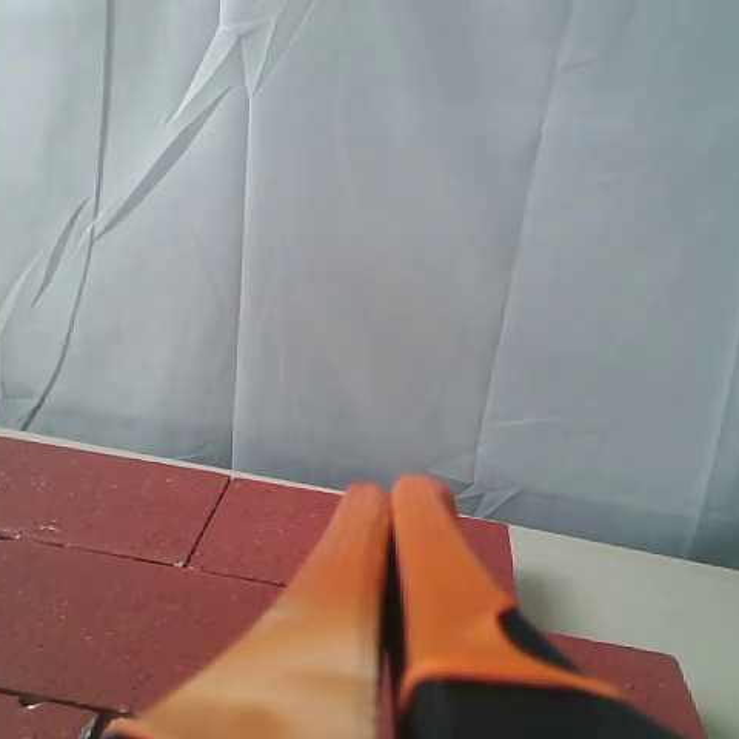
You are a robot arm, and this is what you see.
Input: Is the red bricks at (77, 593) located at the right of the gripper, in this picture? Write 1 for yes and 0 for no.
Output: 0
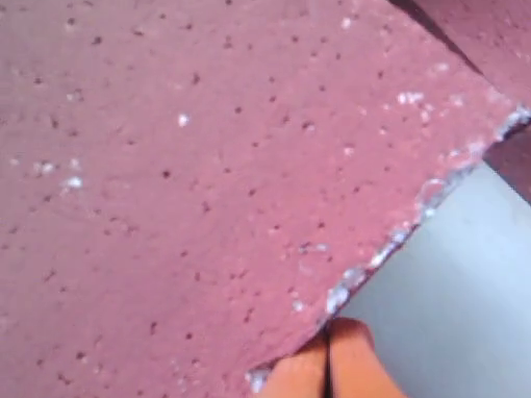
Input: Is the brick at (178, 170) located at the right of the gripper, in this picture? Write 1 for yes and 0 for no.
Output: 0
